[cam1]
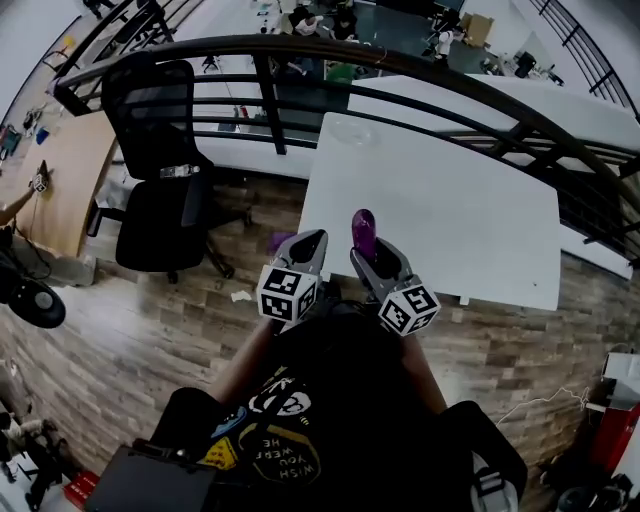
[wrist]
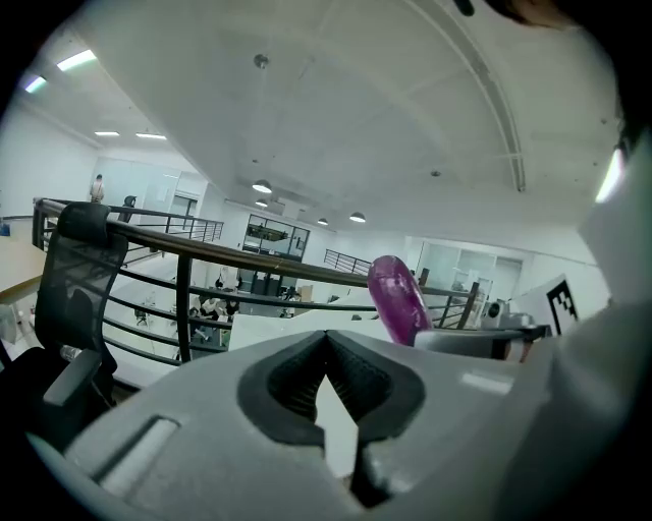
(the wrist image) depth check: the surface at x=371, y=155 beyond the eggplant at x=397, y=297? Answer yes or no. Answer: Yes.
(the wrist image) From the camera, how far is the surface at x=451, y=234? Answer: ~13.2 feet.
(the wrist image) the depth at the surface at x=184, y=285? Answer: ~1.9 feet.
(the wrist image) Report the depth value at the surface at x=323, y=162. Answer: ~12.0 feet.
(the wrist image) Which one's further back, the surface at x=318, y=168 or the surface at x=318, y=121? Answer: The surface at x=318, y=168.
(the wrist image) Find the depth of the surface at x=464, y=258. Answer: ~14.1 feet.
